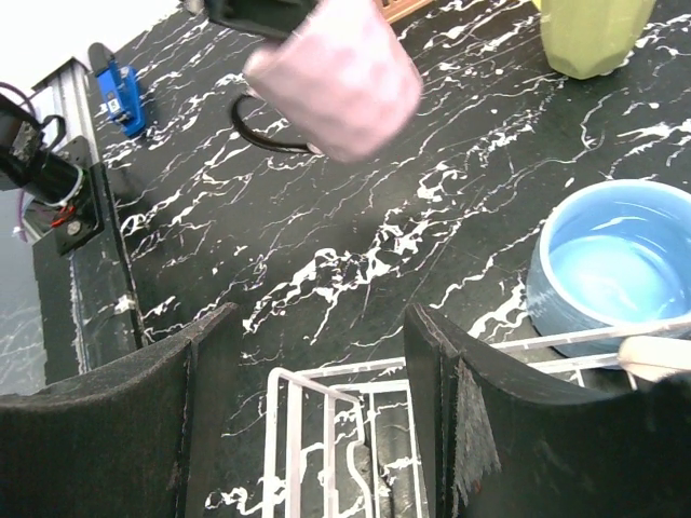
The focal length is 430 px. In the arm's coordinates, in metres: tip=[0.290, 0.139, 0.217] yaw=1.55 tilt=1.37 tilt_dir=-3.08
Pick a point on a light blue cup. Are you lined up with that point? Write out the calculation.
Light blue cup: at (610, 263)
Going straight down, the gripper lands at: (386, 367)
Gap right in the picture ~ 0.145 m
Gap up in the picture ~ 0.082 m
Picture right, in the arm's axes = (cos(yaw), sin(yaw)) = (cos(1.55), sin(1.55)) = (0.021, 1.000)
Picture up, in the arm's axes = (-sin(yaw), cos(yaw)) = (-1.000, 0.021)
Move = gap right * picture right + gap up * picture up = 0.145 * (0.021, 1.000) + 0.082 * (-1.000, 0.021) = (-0.079, 0.147) m
Target = tip + move = (0.290, 0.139) + (-0.079, 0.147) = (0.211, 0.286) m
Distance to move = sqrt((-0.079)**2 + 0.147**2) = 0.167 m
Lined up (within 0.02 m)? 0.167 >= 0.02, so no
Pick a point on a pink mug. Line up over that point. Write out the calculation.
Pink mug: at (341, 78)
Going straight down, the gripper lands at: (386, 367)
Gap right in the picture ~ -0.002 m
Gap up in the picture ~ 0.147 m
Picture right, in the arm's axes = (cos(yaw), sin(yaw)) = (cos(1.55), sin(1.55)) = (0.021, 1.000)
Picture up, in the arm's axes = (-sin(yaw), cos(yaw)) = (-1.000, 0.021)
Move = gap right * picture right + gap up * picture up = -0.002 * (0.021, 1.000) + 0.147 * (-1.000, 0.021) = (-0.147, 0.001) m
Target = tip + move = (0.290, 0.139) + (-0.147, 0.001) = (0.143, 0.140) m
Distance to move = sqrt((-0.147)**2 + 0.001**2) = 0.147 m
Lined up before moving (within 0.02 m)? 0.147 >= 0.02, so no
